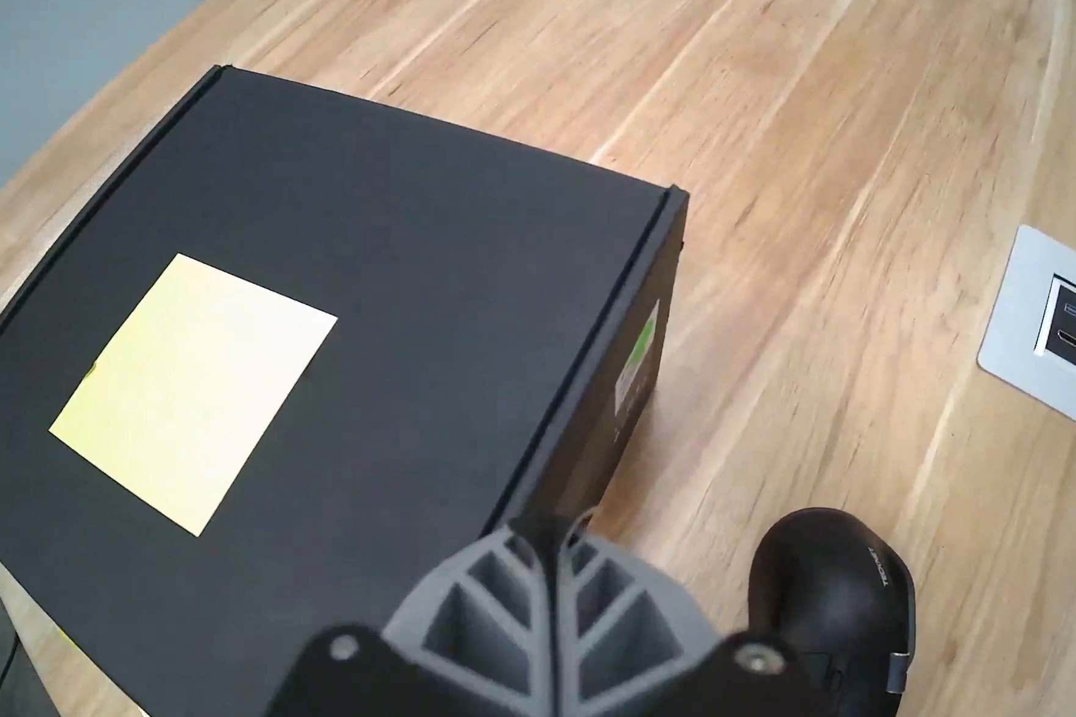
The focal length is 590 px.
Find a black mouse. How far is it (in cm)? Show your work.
Pixel: (829, 584)
Opposite edges: (770, 528), (903, 688)
Span in the image = √((903 - 770)² + (688 - 528)²) = 208 px
Physical span ≈ 8.7 cm
Distance = focal length · physical span / span in the image = 590 · 8.7 / 208 = 24.7 cm
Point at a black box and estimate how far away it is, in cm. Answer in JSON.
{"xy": [493, 278], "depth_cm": 18.4}
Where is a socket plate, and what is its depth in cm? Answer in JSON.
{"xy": [1013, 353], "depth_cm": 31.0}
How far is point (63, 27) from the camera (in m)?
1.33
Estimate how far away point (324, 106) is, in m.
0.23
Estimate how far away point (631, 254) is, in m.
0.18
